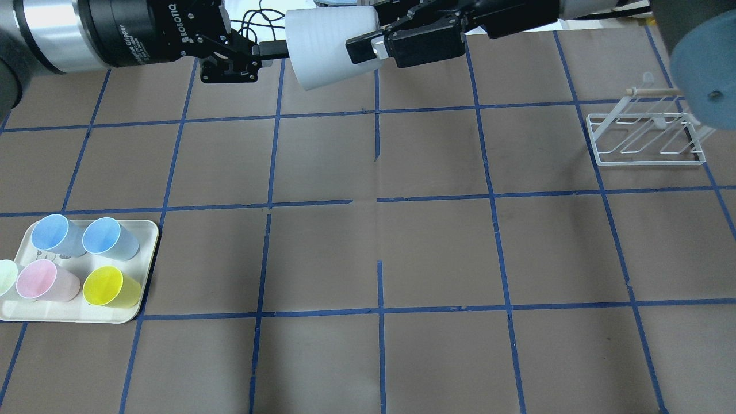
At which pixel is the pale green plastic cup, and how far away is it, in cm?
(8, 271), 80.0 cm
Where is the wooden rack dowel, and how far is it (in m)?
(628, 91), 0.760 m
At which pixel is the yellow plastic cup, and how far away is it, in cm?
(105, 286), 80.4 cm
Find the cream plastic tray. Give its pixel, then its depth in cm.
(71, 271), 85.0 cm
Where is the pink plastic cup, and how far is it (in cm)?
(39, 279), 80.5 cm
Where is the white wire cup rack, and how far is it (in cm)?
(643, 133), 89.8 cm
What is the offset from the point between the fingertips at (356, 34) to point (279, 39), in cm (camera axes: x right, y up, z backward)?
-6.9, -1.8, 3.1
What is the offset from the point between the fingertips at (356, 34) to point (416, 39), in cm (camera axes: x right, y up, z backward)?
5.0, -3.4, 7.2
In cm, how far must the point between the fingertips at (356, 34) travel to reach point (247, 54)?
11.3
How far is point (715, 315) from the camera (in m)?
0.747
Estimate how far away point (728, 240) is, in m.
0.803
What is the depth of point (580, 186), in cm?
86.9
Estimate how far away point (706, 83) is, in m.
0.242
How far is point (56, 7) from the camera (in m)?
0.331
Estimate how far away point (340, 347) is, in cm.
76.2
